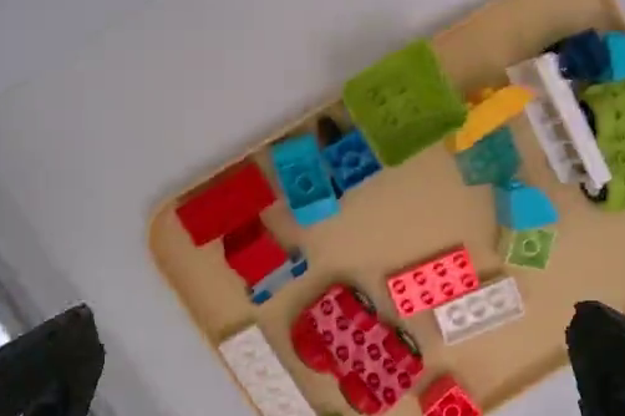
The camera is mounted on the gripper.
- the yellow curved block at (499, 106) horizontal offset from tool tip: 11.3 cm to the right
- depth to the yellow curved block at (499, 106): 33.4 cm
